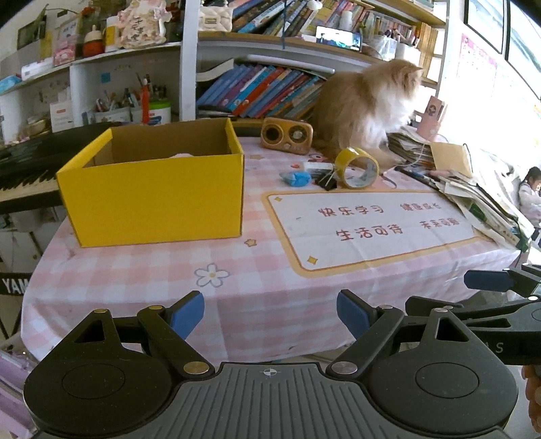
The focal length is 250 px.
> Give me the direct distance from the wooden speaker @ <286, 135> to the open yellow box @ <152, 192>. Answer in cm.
43.6 centimetres
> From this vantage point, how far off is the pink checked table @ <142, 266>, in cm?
27.5 centimetres
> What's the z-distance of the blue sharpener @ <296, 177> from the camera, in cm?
46.9 centimetres
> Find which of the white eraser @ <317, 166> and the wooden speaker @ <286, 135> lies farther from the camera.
the wooden speaker
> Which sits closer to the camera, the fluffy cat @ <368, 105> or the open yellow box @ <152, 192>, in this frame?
the open yellow box
